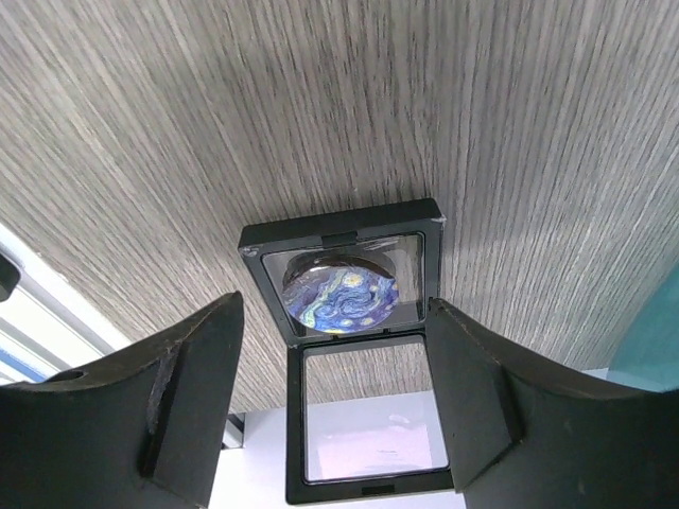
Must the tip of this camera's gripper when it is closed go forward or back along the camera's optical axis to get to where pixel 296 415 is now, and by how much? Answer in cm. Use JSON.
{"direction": "forward", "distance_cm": 2.7}

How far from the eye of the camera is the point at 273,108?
0.377 ft

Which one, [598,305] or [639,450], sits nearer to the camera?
[639,450]

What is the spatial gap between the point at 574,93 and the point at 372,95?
2.26 inches

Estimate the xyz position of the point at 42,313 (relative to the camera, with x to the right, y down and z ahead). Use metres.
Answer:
(-0.129, 0.026, 0.177)

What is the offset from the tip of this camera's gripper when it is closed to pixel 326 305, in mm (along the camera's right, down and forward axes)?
(-3, 1, 5)

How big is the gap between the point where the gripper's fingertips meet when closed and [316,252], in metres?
0.020

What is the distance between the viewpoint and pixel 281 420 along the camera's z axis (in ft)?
1.062

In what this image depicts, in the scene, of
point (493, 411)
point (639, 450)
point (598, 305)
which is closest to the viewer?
point (639, 450)

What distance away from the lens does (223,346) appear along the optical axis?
123mm

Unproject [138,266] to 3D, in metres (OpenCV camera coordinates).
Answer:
(-0.078, 0.005, 0.160)

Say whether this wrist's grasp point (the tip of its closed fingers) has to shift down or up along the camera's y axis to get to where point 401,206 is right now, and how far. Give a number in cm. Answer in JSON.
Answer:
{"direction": "up", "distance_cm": 3.4}

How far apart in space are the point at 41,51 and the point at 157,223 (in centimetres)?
5.9

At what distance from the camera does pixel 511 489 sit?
77 mm

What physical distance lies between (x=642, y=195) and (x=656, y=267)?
52 millimetres

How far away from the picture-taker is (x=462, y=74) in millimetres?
111

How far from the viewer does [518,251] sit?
6.57 inches

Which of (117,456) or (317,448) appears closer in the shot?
(117,456)

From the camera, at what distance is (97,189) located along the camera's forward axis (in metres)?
0.131

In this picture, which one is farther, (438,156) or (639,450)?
(438,156)

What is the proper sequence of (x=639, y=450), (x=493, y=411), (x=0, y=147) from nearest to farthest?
(x=639, y=450) → (x=493, y=411) → (x=0, y=147)

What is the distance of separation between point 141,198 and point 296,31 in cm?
7.4

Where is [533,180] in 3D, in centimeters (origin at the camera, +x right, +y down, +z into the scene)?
(6.5, -2.5, 14.0)

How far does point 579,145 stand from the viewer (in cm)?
13.0

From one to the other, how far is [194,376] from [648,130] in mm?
150

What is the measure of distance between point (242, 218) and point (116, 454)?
3.55 inches

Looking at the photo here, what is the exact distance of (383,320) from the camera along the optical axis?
0.180 meters
